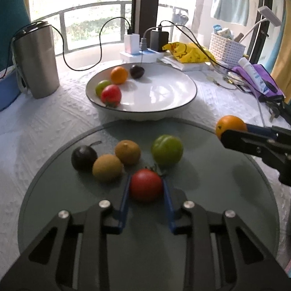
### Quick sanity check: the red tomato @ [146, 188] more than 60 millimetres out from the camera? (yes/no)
Yes.

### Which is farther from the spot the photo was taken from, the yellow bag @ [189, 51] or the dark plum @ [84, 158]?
The yellow bag.

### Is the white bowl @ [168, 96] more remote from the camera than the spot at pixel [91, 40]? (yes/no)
No.

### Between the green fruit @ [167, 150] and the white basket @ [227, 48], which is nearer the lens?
The green fruit.

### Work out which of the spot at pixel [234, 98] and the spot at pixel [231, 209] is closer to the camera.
The spot at pixel [231, 209].

